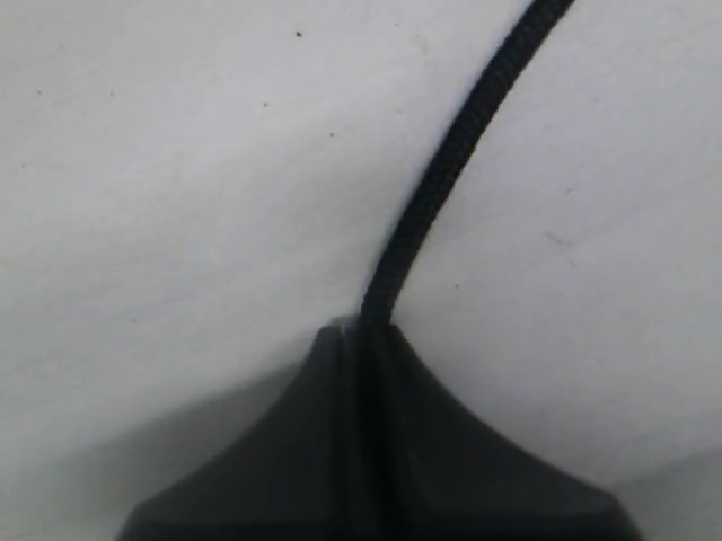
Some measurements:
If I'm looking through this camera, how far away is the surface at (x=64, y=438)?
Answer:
about 13.1 centimeters
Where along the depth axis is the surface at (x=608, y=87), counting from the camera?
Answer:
about 11.8 centimeters
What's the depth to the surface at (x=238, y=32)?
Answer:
about 12.4 centimeters
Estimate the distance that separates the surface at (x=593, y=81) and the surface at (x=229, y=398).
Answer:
about 10.6 centimeters
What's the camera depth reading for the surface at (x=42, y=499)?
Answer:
about 13.3 centimeters
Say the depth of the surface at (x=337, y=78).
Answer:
about 12.3 centimeters
